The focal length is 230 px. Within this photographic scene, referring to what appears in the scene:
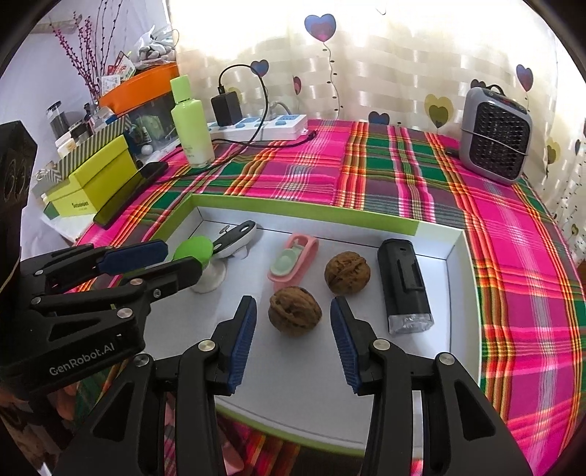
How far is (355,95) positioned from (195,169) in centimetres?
34.1

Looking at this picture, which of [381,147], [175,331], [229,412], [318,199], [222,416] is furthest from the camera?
[381,147]

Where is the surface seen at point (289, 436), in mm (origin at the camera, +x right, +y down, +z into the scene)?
(-1, 81, 71)

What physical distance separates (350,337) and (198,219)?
0.190 metres

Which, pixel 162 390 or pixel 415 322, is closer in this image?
pixel 162 390

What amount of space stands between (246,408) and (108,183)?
45.1 cm

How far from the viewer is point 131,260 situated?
0.435ft

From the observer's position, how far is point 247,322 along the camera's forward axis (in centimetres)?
9.2

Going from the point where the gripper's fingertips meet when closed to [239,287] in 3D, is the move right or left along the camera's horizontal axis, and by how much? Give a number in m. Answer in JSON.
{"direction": "left", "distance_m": 0.040}

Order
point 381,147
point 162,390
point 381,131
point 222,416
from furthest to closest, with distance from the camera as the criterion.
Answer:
1. point 381,131
2. point 381,147
3. point 222,416
4. point 162,390

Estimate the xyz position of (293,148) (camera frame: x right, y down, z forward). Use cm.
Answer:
(0.4, -14.7, 31.9)

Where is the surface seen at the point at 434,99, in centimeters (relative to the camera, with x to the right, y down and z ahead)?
(29.1, -29.9, 31.6)

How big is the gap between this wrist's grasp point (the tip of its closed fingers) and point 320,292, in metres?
0.031

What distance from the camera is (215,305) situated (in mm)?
157

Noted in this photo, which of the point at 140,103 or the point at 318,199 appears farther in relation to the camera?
the point at 140,103

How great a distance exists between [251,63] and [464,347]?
59.8cm

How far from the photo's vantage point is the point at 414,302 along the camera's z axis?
0.378ft

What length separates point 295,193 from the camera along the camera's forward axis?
0.235 m

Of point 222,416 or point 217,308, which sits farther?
point 217,308

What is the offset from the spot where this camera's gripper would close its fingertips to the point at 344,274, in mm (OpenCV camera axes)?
(32, -19, 7)

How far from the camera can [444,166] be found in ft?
0.831

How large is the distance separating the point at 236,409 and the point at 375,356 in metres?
0.090

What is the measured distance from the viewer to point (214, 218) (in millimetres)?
214

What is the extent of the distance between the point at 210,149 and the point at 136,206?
0.145m

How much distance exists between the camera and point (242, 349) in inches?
3.10

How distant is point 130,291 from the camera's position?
84mm

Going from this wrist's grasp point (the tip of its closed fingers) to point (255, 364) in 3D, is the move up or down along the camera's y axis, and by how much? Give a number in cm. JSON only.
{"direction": "down", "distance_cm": 3.7}
